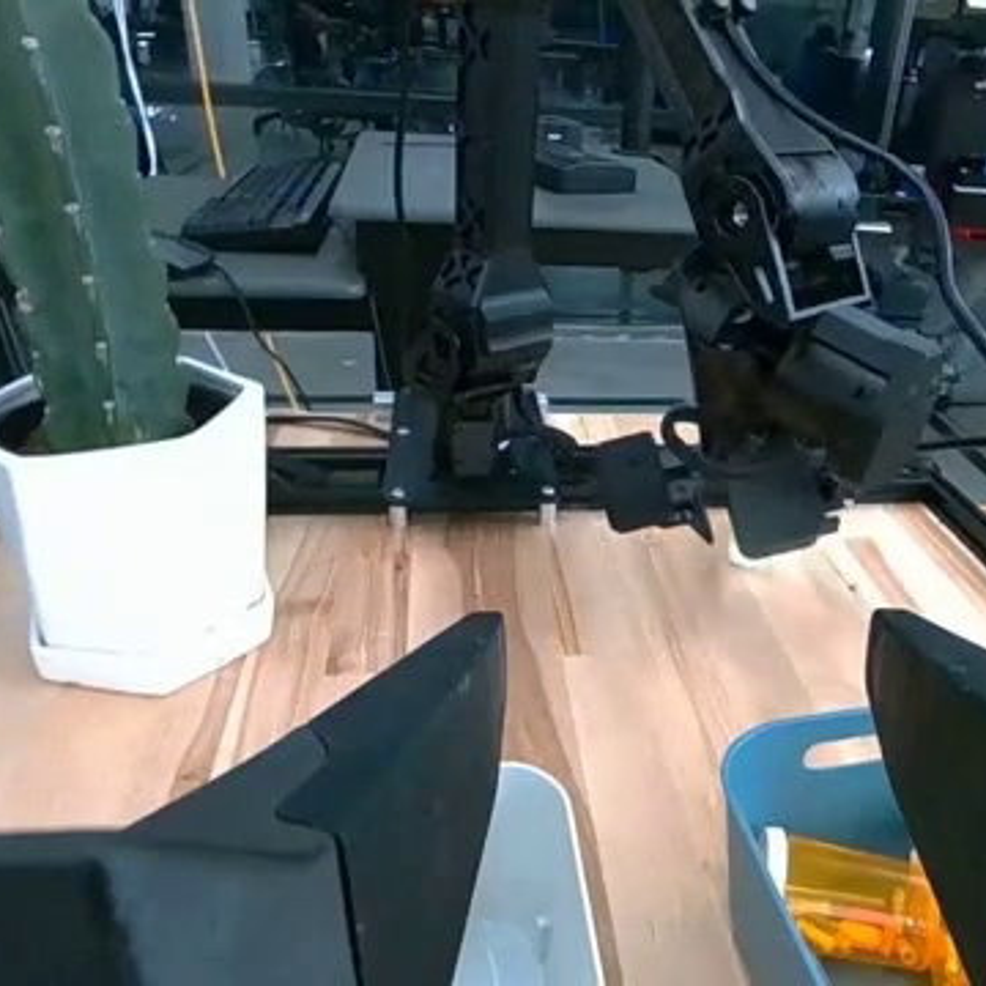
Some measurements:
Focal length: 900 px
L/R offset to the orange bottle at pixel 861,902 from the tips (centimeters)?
Roughly 8.4 centimeters right.
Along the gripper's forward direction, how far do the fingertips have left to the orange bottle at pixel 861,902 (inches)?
About 6.9 inches, forward only.
